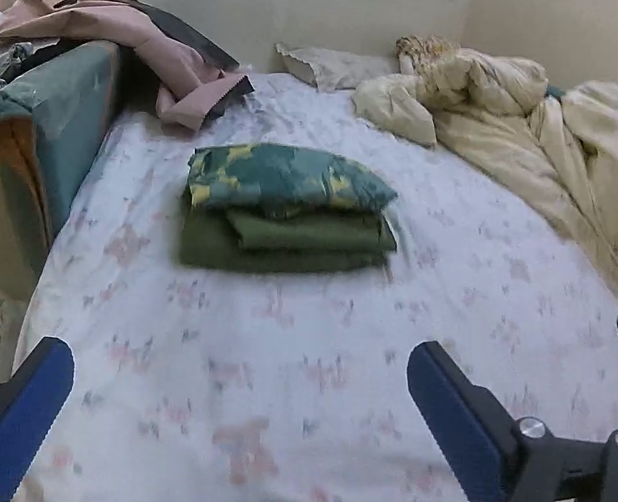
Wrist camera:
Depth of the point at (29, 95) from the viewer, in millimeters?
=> 357 millimeters from the camera.
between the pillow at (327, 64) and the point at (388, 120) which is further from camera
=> The pillow at (327, 64), I'd say.
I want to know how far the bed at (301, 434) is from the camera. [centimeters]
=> The depth is 33.2 centimeters.
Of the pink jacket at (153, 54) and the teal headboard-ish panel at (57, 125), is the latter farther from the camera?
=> no
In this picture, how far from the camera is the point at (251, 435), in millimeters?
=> Maybe 320 millimeters.
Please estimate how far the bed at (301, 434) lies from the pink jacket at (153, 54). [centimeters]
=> 83.4 centimeters or so.
